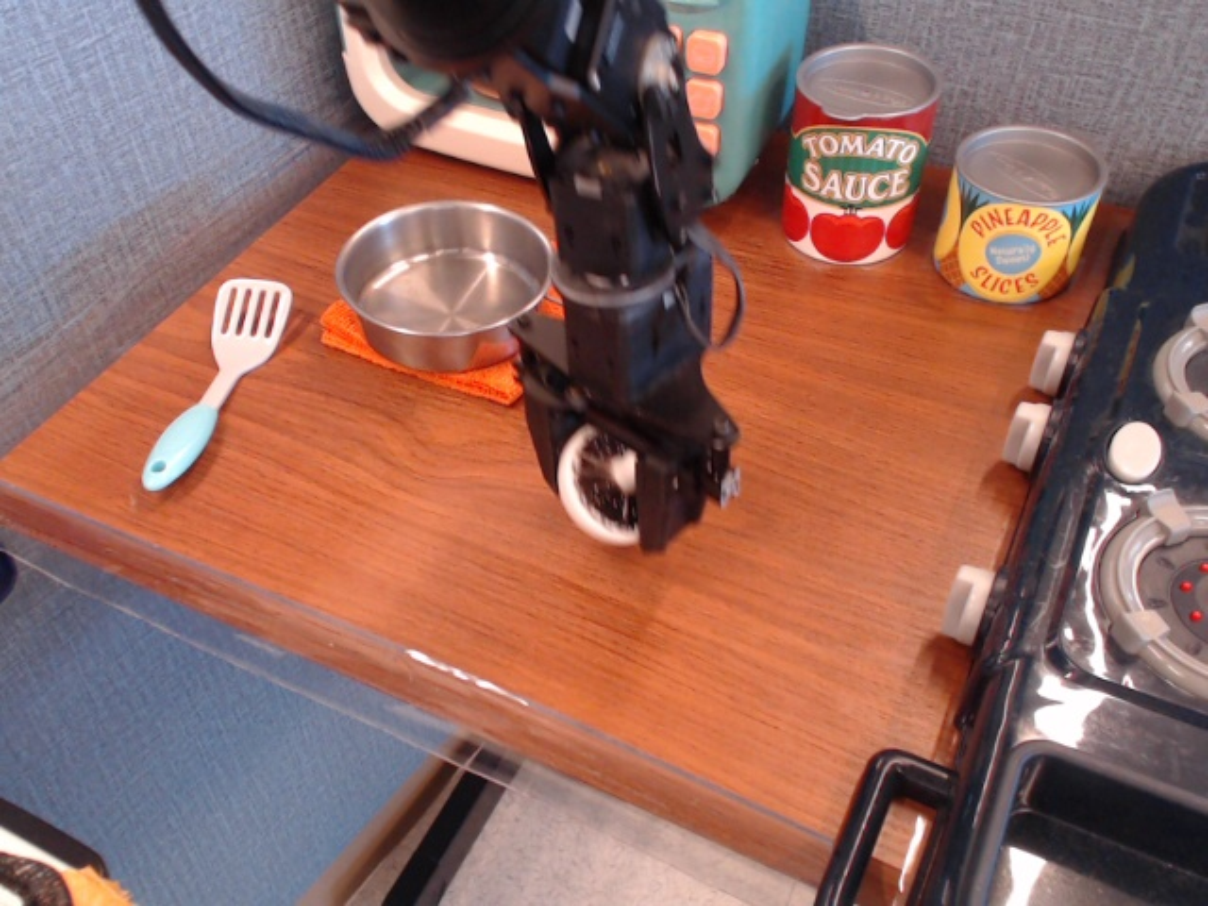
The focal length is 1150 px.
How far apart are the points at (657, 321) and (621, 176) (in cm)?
5.7
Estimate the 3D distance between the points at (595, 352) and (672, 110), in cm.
9.1
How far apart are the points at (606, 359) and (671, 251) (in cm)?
4.1
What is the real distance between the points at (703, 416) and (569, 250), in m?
0.07
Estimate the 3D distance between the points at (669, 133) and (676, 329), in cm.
8.3
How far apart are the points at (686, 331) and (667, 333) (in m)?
0.01
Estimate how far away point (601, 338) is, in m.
0.37
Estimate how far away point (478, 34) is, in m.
0.24
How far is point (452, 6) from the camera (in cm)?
24.1
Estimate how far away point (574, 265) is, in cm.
35.6
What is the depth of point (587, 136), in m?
0.35
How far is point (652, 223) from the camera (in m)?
0.35
